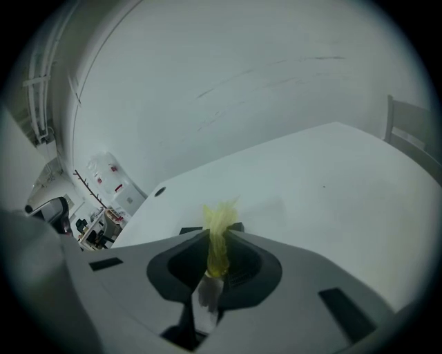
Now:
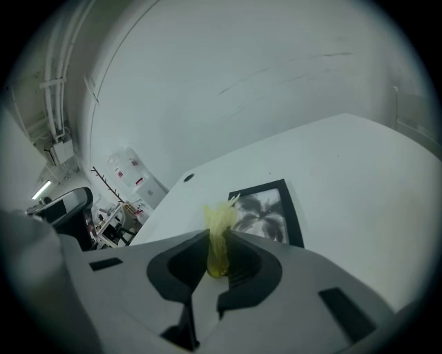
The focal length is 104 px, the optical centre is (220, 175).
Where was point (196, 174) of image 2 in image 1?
[169, 187]
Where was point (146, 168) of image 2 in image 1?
[125, 173]
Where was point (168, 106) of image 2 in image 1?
[144, 111]
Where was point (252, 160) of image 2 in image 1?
[219, 180]
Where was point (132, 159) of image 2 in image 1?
[111, 164]
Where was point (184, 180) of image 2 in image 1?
[155, 195]
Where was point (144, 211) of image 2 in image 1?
[125, 218]
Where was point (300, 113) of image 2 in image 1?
[284, 121]
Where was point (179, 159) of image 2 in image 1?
[157, 166]
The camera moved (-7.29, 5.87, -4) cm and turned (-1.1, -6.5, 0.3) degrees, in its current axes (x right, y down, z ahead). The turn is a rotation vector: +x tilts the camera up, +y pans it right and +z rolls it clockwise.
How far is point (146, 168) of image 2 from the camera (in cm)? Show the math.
In image 1: (125, 173)
Lens distortion: too large to triangulate
Depth by eye ≈ 112.7 cm
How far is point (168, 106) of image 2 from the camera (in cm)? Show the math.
In image 1: (144, 111)
Lens distortion: too large to triangulate
Depth by eye ≈ 65.9 cm
